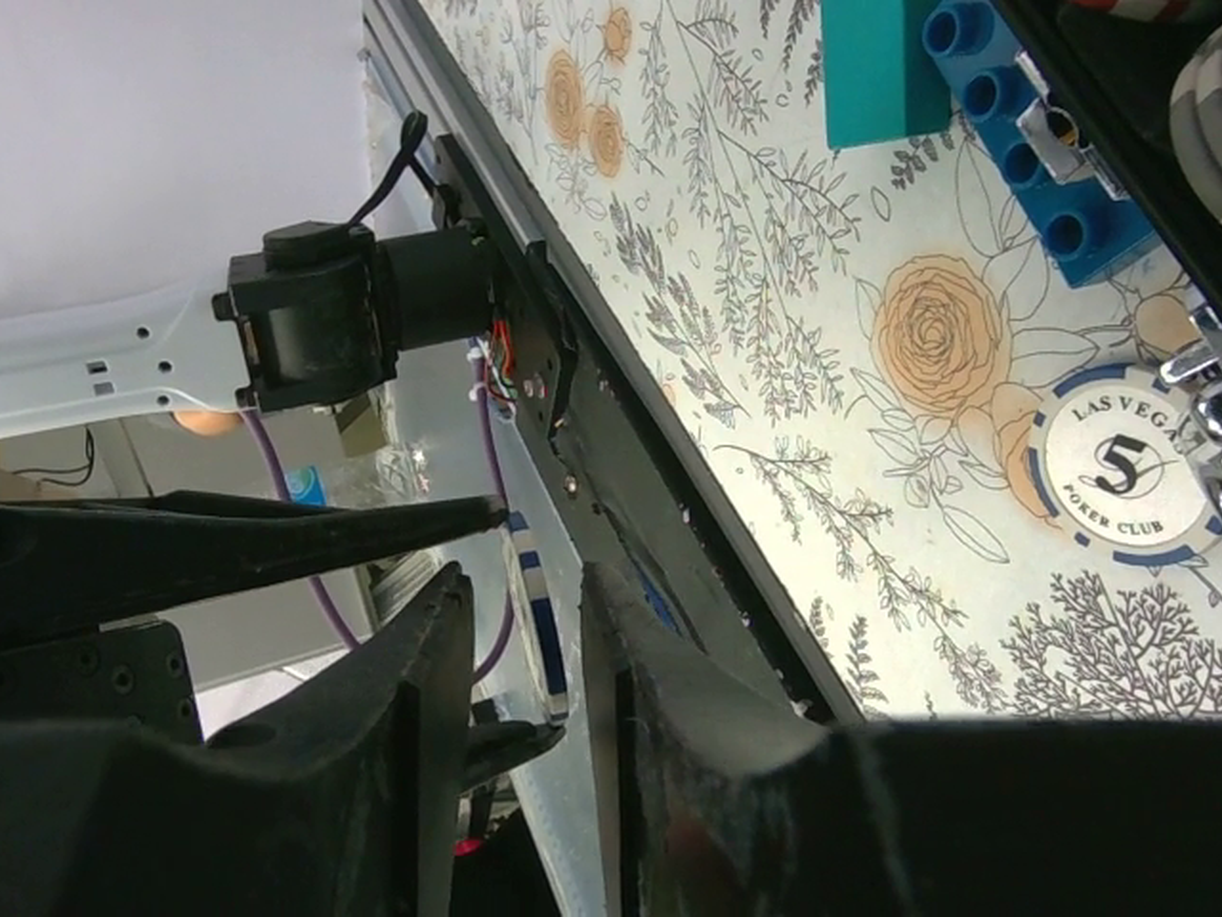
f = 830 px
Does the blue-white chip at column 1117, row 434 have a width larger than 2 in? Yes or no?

No.

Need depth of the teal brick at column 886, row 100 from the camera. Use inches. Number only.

7.0

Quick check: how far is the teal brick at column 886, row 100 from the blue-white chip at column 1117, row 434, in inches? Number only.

3.3

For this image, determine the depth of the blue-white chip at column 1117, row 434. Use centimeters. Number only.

15.8

